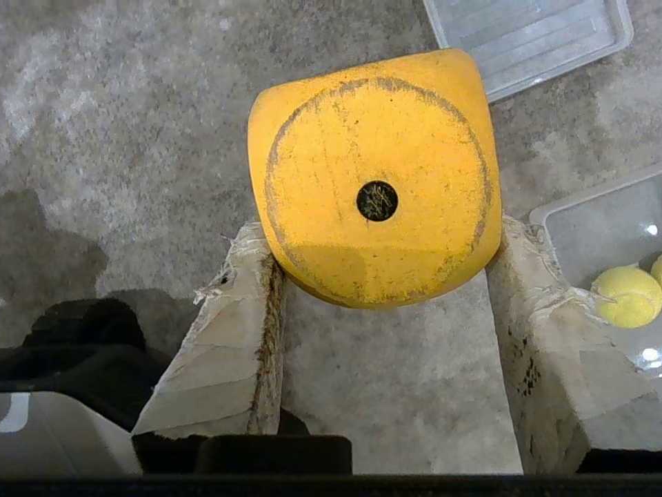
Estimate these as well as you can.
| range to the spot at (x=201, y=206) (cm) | 52.9 |
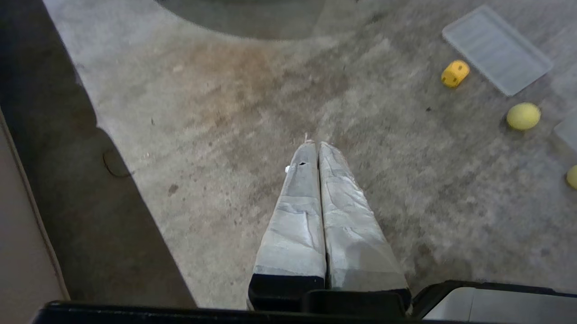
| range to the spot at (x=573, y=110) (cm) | 78.0 |
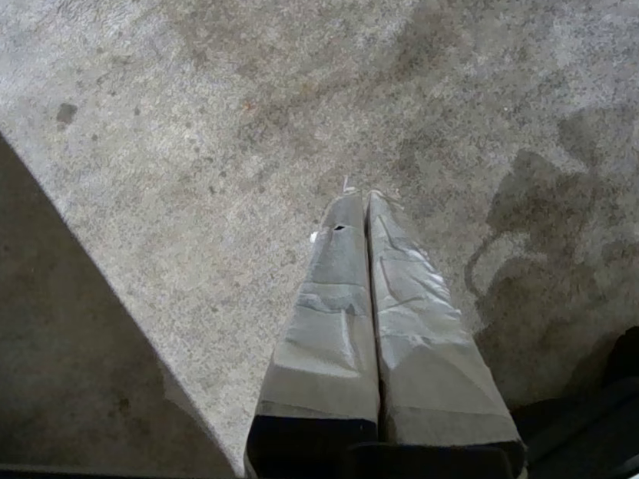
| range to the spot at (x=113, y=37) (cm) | 50.2 |
